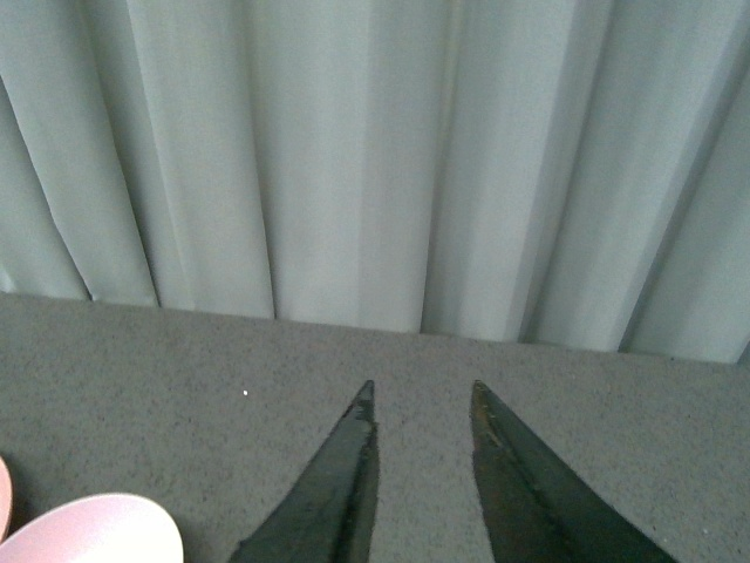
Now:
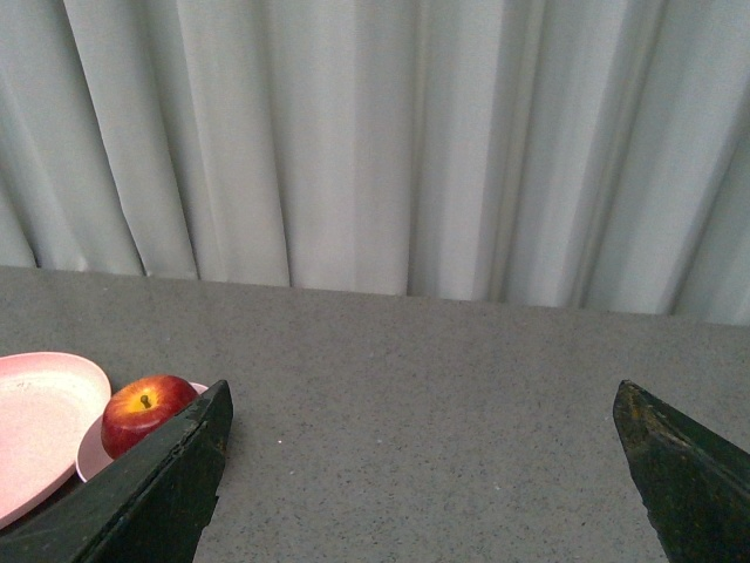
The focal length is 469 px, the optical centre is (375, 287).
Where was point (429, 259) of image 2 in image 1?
[450, 288]
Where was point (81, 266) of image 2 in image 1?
[6, 286]
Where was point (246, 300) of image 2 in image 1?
[218, 338]
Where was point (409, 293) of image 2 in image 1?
[424, 332]
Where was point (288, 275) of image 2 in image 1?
[273, 303]
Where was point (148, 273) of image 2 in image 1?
[93, 298]
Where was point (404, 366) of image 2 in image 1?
[427, 444]
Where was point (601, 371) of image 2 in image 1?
[683, 451]
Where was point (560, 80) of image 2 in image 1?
[643, 64]
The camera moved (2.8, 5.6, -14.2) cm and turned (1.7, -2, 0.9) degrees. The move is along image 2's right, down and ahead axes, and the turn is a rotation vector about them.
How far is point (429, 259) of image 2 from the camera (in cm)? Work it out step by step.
Match in image 1: (450, 288)
Lens distortion: small
Corrected for the turn = (450, 288) rotated by (-1.7, 2, -0.9) degrees = (467, 301)
Shift in y = 301 - 259 = 42 px
Pixels from centre = 301 - 287 = 14 px
Depth = (focal length · move down - pixels from centre · move ahead) / shift = (469 · 5.6 - 14 · (-14.2)) / 42 = (2626.4 - (-198.8)) / 42 = 2825.2 / 42 = 67.3 cm
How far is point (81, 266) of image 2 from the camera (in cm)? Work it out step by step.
Match in image 1: (6, 286)
Lens distortion: small
Corrected for the turn = (6, 286) rotated by (-1.7, 2, -0.9) degrees = (32, 305)
Shift in x = 32 - 81 = -49 px
Pixels from centre = 32 - 375 = -343 px
Depth = (focal length · move right - pixels from centre · move ahead) / shift = (469 · 2.8 - (-343) · (-14.2)) / (-49) = (1313.2 - 4870.6) / (-49) = -3557.4 / (-49) = 72.6 cm
